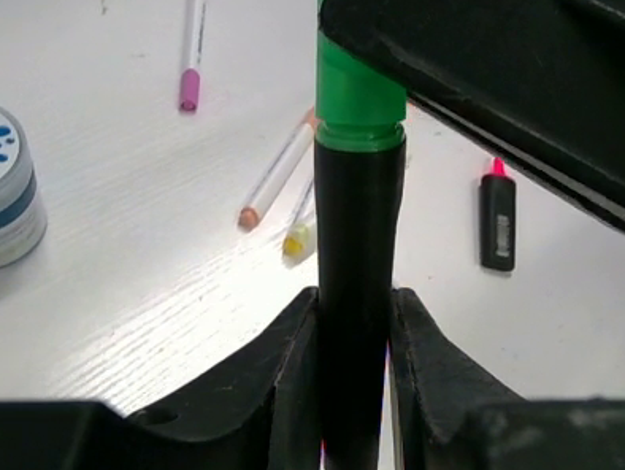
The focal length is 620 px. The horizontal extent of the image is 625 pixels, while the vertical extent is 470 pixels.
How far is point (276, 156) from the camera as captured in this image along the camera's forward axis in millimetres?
435

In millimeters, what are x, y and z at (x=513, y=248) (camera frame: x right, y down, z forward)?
(139, 9, 420)

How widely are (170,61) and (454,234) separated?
240mm

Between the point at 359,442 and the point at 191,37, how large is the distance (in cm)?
39.7

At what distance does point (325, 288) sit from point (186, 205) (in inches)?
11.45

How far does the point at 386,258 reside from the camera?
121 millimetres

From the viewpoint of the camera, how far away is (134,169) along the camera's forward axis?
0.408 m

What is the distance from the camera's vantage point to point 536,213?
0.456 m

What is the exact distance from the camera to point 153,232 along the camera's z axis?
387mm

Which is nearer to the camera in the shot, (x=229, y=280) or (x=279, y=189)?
(x=229, y=280)

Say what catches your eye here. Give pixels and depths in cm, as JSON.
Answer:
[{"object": "green cap", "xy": [357, 94], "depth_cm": 10.5}, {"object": "short black marker", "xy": [498, 219], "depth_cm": 42.7}]

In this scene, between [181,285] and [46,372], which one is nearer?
[46,372]

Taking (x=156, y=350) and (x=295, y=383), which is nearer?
(x=295, y=383)

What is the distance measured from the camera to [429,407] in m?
0.074

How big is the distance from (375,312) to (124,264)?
0.277 metres

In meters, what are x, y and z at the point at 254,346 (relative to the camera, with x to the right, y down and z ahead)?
(-0.009, 0.018, 0.105)

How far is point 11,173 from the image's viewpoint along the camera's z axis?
1.030 feet

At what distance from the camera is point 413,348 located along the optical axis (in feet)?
0.325
